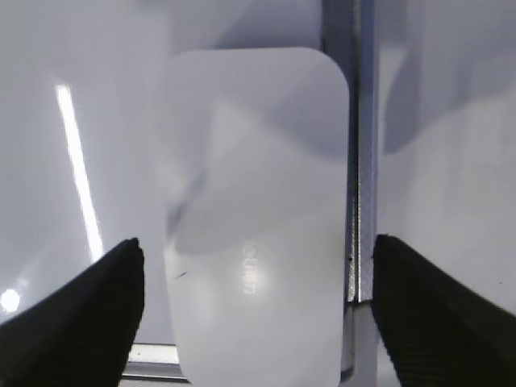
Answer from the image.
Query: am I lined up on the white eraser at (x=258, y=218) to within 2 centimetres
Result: yes
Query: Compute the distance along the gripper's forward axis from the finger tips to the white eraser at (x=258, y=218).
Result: 3.8 centimetres
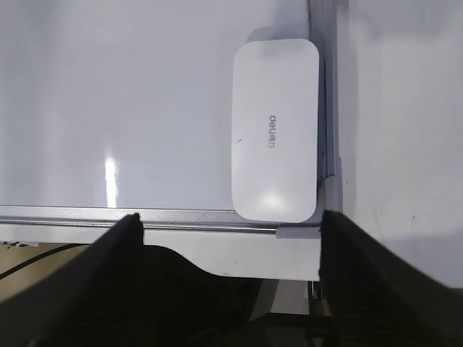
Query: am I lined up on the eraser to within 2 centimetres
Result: no
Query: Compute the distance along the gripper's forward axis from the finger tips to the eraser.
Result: 16.4 centimetres
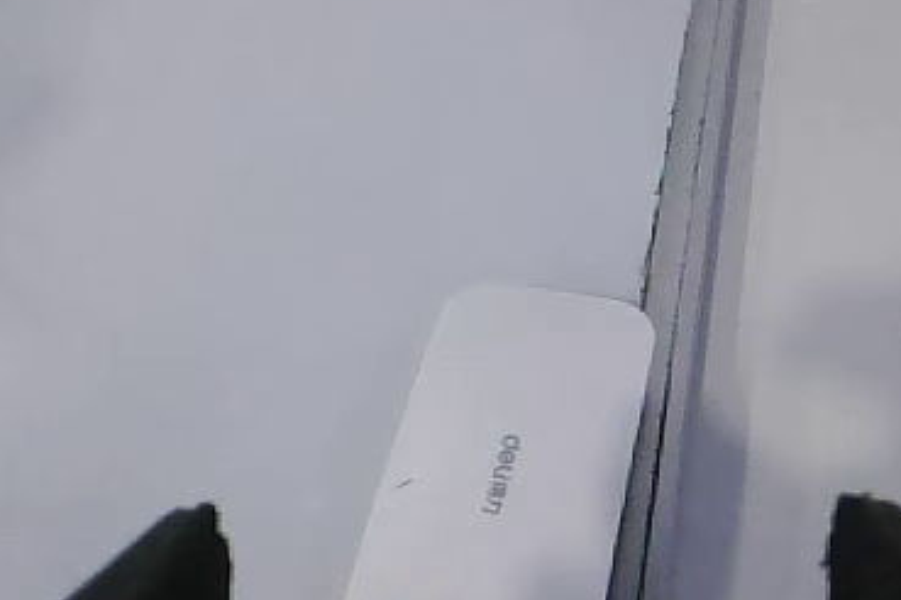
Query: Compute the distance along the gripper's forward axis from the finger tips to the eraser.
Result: 17.4 centimetres
